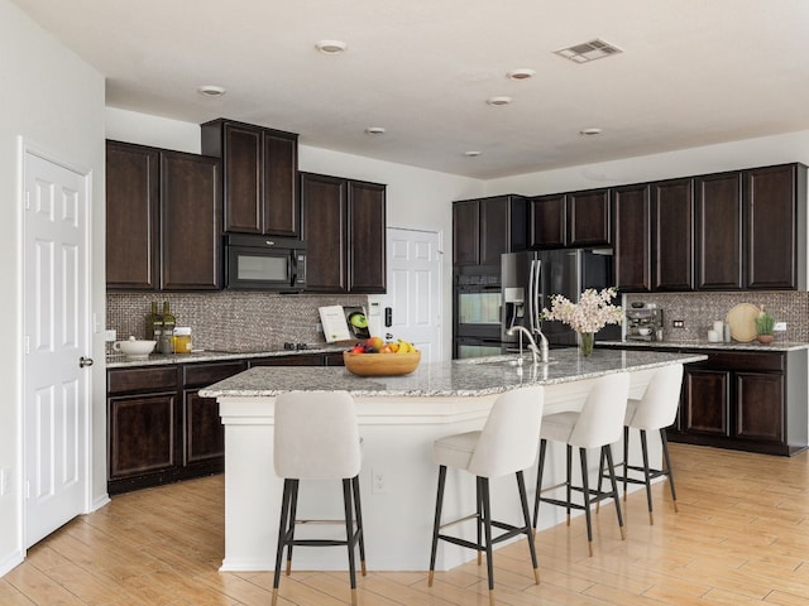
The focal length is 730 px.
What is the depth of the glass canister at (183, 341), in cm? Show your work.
Endpoints: (182, 326), (182, 354)
Real span ≈ 21.1 cm
Span in the image = 354 - 326 = 28 px
Depth = focal length * real span / span in the image = 730 * 21.1 / 28 = 550.1 cm
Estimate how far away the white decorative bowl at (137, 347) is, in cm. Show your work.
Endpoints: (113, 345), (153, 350)
Real span ≈ 28.4 cm
Span in the image = sqrt((153 - 113)^2 + (350 - 345)^2) = 40 px
Depth = focal length * real span / span in the image = 730 * 28.4 / 40 = 518.3 cm
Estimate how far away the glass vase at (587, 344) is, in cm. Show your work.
Endpoints: (586, 332), (586, 357)
Real span ≈ 17.6 cm
Span in the image = 357 - 332 = 25 px
Depth = focal length * real span / span in the image = 730 * 17.6 / 25 = 513.9 cm
